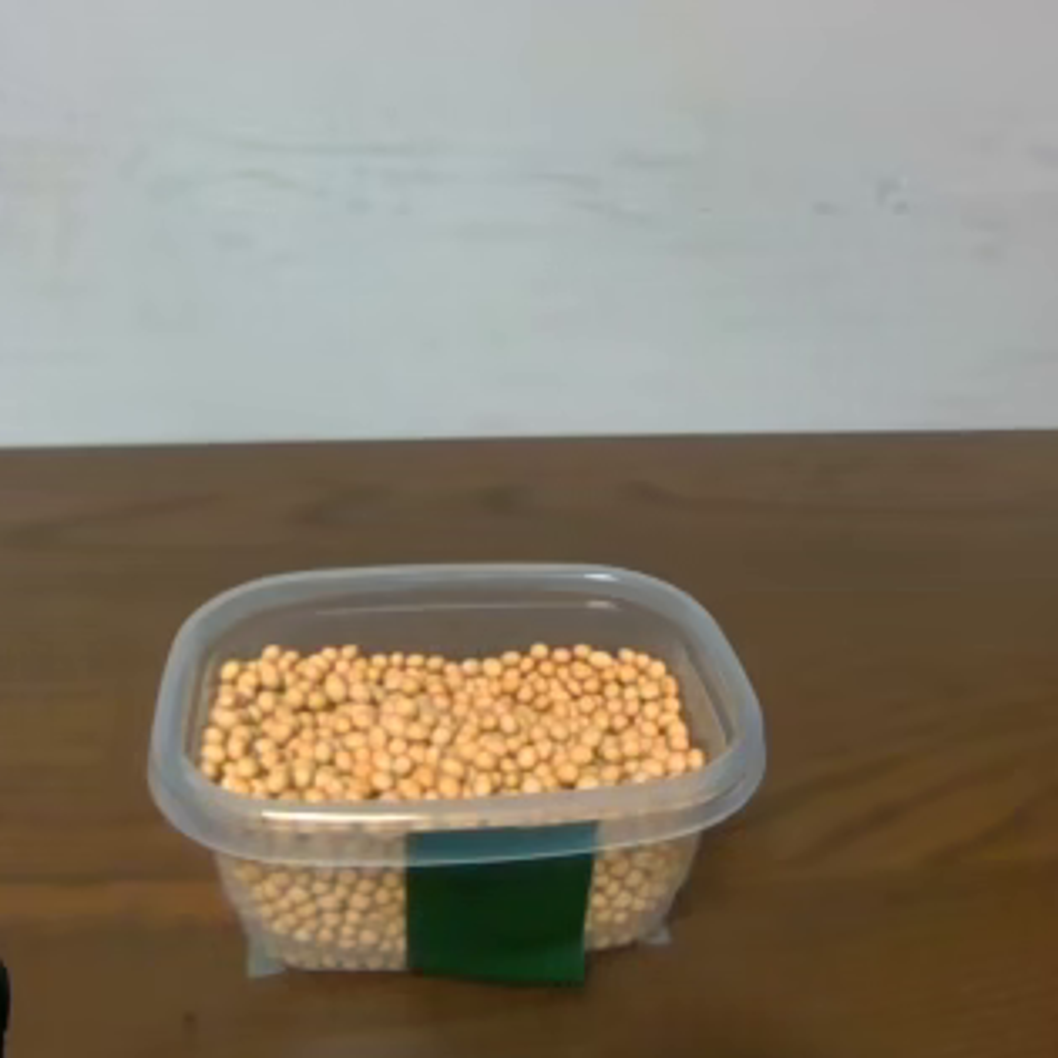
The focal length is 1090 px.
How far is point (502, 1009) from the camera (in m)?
0.293
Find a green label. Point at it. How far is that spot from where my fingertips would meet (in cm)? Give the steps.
Where the fingertips would meet: at (517, 998), depth ≈ 9.5 cm
Green label: at (498, 908), depth ≈ 27.7 cm
Ahead = object depth - fingertip depth = 27.7 - 9.5 = 18.2 cm
Right of the fingertips ≈ -0.5 cm
Down from the fingertips ≈ 4.4 cm
Total distance = √(ahead² + right² + down²) = √(18.2² + (-0.5)² + 4.4²) = 18.7 cm
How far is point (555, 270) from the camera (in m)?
0.582
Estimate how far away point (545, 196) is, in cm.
56.1
